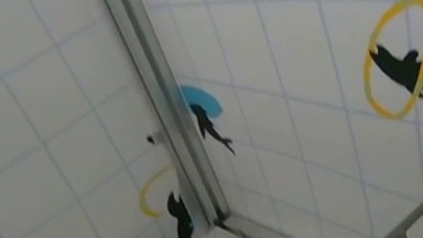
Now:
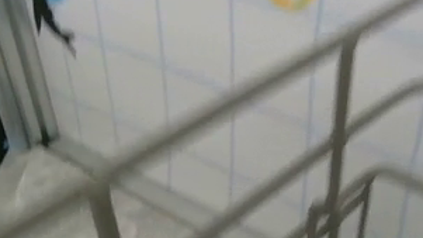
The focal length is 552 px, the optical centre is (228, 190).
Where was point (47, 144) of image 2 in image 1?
[222, 222]
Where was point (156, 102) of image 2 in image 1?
[303, 186]
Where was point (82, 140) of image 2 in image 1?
[249, 214]
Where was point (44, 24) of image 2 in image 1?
[207, 133]
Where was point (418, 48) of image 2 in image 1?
out of view
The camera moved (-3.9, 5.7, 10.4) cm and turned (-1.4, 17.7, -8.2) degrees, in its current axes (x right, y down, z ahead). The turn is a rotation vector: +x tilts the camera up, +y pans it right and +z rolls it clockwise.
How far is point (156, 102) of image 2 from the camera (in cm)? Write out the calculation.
Same point in image 1: (303, 186)
Lens distortion: small
With the camera's turn undone = (303, 186) rotated by (1.4, -17.7, 8.2) degrees = (132, 171)
Parallax in y = 171 - 102 = 69 px
Pixels from centre = 171 - 190 = -19 px
Depth = (focal length * move down - pixels from centre * move ahead) / parallax = (552 * 5.7 - (-19) * 10.4) / 69 = (3146.4 - (-197.6)) / 69 = 3344 / 69 = 48.5 cm
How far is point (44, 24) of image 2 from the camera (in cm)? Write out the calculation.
Same point in image 1: (207, 133)
Lens distortion: small
With the camera's turn undone = (207, 133) rotated by (1.4, -17.7, 8.2) degrees = (39, 100)
Parallax in y = 100 - 24 = 76 px
Pixels from centre = 100 - 190 = -90 px
Depth = (focal length * move down - pixels from centre * move ahead) / parallax = (552 * 5.7 - (-90) * 10.4) / 76 = (3146.4 - (-936)) / 76 = 4082.4 / 76 = 53.7 cm
